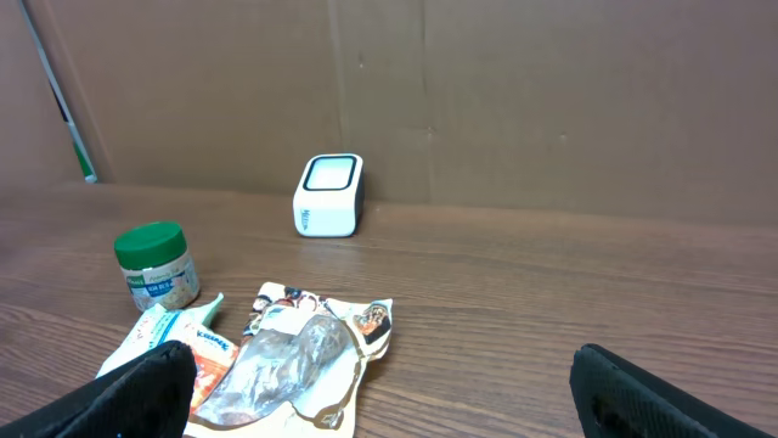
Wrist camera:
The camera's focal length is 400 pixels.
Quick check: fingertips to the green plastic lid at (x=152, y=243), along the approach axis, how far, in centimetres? Around 28.1 centimetres to go.
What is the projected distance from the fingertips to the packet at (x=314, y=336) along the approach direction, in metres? 0.193 metres forward.
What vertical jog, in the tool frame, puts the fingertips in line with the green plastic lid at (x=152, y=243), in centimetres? Move the gripper 12.0 centimetres down.
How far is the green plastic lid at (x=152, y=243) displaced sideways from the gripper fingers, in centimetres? It comes to 24.1 centimetres left.
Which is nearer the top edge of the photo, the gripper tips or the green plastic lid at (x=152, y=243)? The green plastic lid at (x=152, y=243) is nearer the top of the photo than the gripper tips.
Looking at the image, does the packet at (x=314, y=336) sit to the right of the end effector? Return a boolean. false
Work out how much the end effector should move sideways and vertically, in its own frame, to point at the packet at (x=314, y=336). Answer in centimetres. Move 6.2 centimetres left and 16.2 centimetres down.
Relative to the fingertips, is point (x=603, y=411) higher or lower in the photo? In the photo, point (x=603, y=411) appears lower than the fingertips.
